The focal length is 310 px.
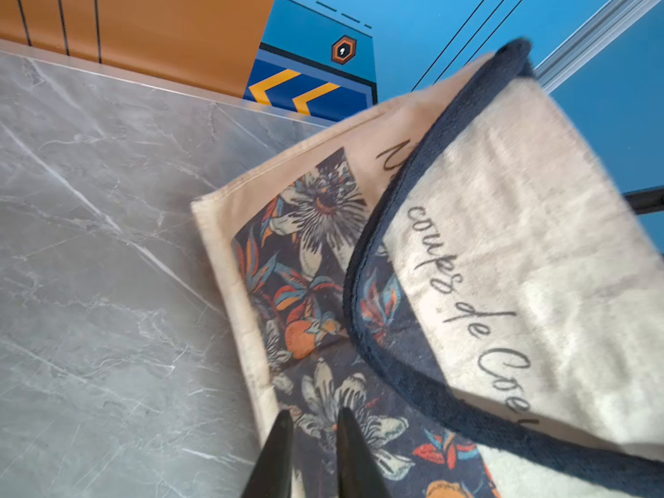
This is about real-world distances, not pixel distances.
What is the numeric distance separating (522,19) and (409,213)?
0.587 meters

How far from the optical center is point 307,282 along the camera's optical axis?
241 millimetres

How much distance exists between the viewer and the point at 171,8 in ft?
1.266

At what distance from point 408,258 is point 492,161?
7.3 centimetres

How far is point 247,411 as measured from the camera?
302mm

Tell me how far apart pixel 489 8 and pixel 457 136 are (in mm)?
493

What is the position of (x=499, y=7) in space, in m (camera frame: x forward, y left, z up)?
(0.532, -0.280, 0.379)

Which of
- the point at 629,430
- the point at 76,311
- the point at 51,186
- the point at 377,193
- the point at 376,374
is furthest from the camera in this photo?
the point at 51,186

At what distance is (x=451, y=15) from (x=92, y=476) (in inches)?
27.96

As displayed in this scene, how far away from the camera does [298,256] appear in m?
0.248

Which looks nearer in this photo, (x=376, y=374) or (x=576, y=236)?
(x=576, y=236)

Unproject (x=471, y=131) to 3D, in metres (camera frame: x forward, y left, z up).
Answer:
(0.193, -0.085, 0.067)

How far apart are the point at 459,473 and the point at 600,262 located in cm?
13.4

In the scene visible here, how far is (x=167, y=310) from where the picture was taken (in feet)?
0.997

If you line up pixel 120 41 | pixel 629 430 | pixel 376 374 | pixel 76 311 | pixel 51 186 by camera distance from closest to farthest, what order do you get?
pixel 629 430 → pixel 376 374 → pixel 76 311 → pixel 51 186 → pixel 120 41

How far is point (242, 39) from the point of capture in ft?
1.467

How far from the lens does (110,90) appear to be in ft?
1.241

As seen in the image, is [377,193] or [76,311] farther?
[76,311]

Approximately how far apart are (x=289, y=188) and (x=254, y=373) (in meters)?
0.150

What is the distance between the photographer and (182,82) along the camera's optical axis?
18.66 inches

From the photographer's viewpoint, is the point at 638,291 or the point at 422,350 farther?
the point at 422,350

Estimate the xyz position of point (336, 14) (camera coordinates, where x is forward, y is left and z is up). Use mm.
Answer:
(459, -6, 325)

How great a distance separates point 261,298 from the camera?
0.262 meters
